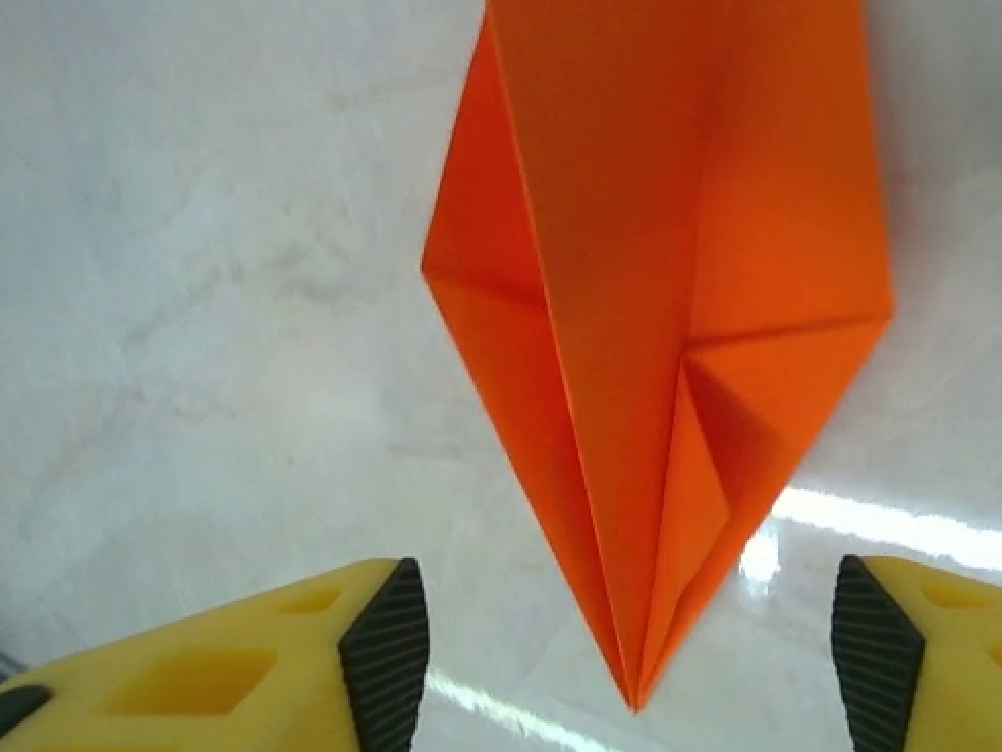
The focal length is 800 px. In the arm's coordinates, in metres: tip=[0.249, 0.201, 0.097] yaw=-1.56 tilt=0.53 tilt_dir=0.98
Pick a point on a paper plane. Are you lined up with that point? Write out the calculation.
Paper plane: at (664, 253)
Spot straight below the gripper: (796, 408)
Offset right in the image: about -0.027 m
Offset up in the image: about 0.031 m
Image right, in the arm's axes = (cos(yaw), sin(yaw)) = (cos(-1.56), sin(-1.56)) = (0.011, -1.000)
Image up, in the arm's axes = (-sin(yaw), cos(yaw)) = (1.000, 0.011)
Move = offset right * image right + offset up * image up = -0.027 * (0.011, -1.000) + 0.031 * (1.000, 0.011) = (0.031, 0.027) m
New position = tip + move = (0.249, 0.201) + (0.031, 0.027) = (0.280, 0.228) m
Distance to move = sqrt(0.031^2 + 0.027^2) = 0.041 m
Lined up (within 0.02 m)? 0.041 >= 0.02, so no
